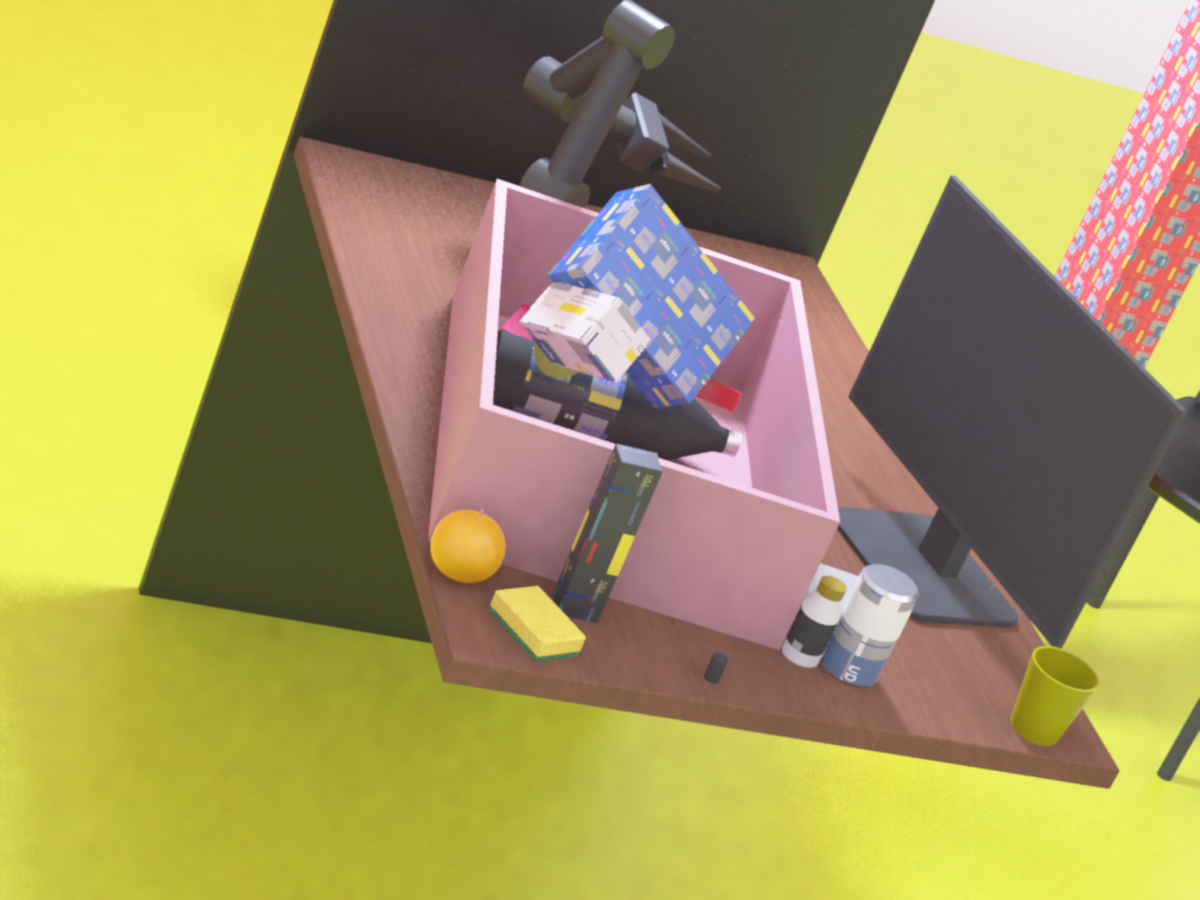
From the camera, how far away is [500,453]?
2.77 meters

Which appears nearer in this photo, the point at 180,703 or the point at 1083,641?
the point at 180,703

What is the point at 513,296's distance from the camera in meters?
3.33

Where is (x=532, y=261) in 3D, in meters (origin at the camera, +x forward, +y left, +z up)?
(3.307, 0.084, 0.233)

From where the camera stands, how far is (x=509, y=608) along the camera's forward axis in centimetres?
271.5

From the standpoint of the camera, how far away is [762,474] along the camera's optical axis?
3.15 meters

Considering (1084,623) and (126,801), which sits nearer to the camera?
(126,801)

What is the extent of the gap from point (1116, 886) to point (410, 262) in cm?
163.2

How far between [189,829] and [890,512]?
1029 mm

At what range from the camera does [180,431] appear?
4.39 m

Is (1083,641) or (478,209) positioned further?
(1083,641)

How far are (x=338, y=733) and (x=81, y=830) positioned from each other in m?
0.49

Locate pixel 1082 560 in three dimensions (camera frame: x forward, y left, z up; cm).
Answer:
(291.1, -52.6, -12.0)

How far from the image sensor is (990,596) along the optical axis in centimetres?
314.7

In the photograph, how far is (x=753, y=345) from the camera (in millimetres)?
3364

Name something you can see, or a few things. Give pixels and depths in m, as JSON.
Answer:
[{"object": "cap", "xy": [716, 668], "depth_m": 2.767}, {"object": "sponge", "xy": [536, 624], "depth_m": 2.701}]

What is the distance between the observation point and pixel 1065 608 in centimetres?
292.9

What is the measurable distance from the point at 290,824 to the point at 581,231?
92.7cm
